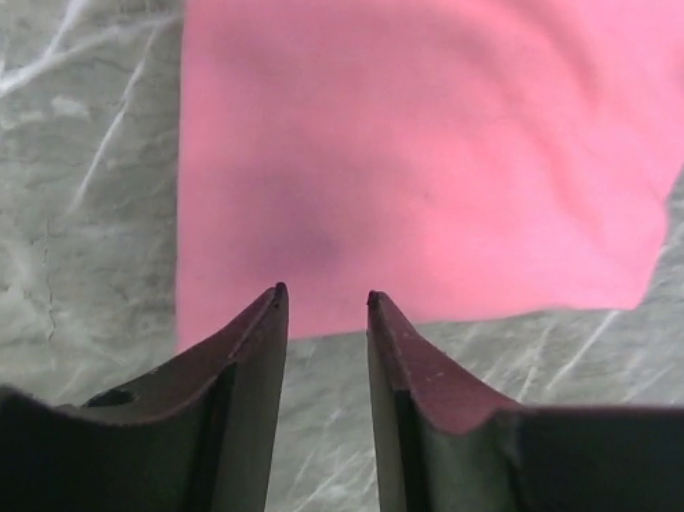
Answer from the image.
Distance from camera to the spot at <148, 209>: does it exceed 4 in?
yes

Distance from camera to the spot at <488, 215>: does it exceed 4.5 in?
yes

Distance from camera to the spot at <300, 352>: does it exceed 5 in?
yes

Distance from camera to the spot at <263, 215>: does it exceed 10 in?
no

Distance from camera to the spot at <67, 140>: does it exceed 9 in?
no

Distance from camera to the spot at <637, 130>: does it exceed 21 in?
no

